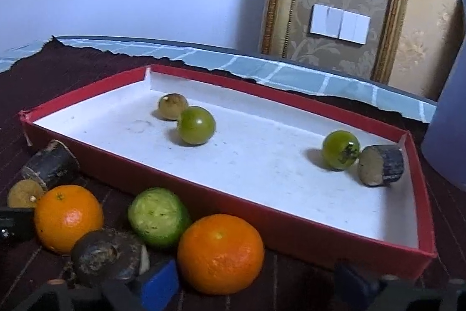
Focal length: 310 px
The real-world width of the green fruit at (x=340, y=150) is close to 3.4 cm.
